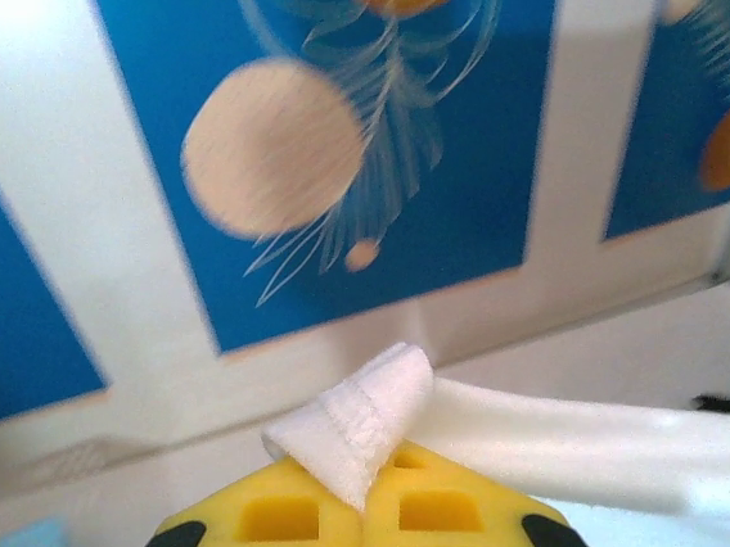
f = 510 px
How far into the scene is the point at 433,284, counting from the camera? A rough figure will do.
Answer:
65 cm
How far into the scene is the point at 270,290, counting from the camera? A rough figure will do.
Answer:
57 cm
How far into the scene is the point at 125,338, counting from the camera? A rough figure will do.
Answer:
53 cm
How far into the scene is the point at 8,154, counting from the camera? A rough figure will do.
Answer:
40 cm
